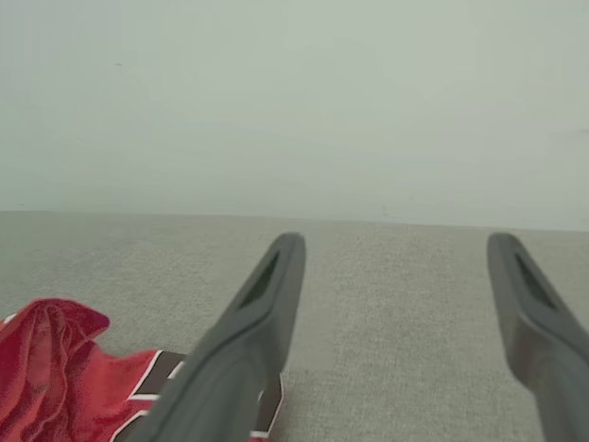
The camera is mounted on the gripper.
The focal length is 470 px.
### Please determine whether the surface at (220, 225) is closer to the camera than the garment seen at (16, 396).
No

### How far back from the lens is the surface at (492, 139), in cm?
57.6cm

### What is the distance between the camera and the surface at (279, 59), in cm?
63.7cm

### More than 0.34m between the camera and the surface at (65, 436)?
No

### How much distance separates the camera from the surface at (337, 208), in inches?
27.3in

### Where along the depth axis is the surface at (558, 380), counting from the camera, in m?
0.066m

